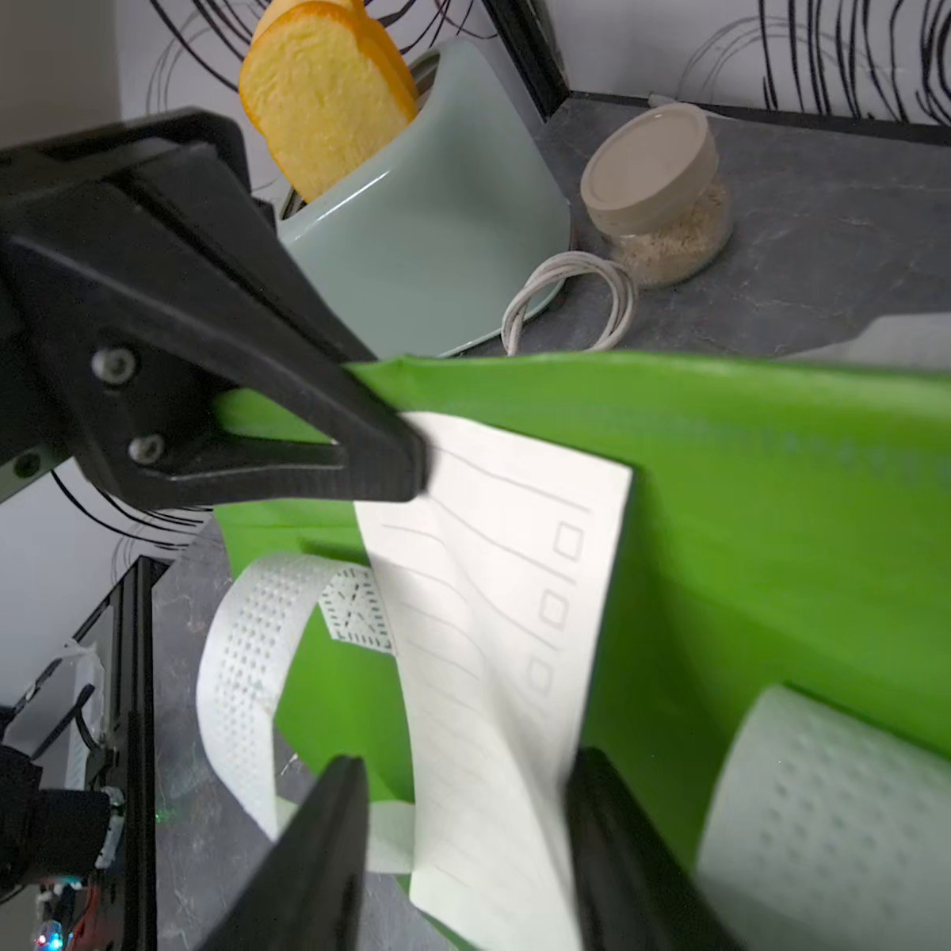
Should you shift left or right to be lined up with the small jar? Right.
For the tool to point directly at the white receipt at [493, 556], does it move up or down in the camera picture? Up.
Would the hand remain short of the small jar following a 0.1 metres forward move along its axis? Yes.
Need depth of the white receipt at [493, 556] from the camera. 0.091 metres.
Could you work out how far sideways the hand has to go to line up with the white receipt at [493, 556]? Right 0.004 metres.
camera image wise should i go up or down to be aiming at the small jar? Up.
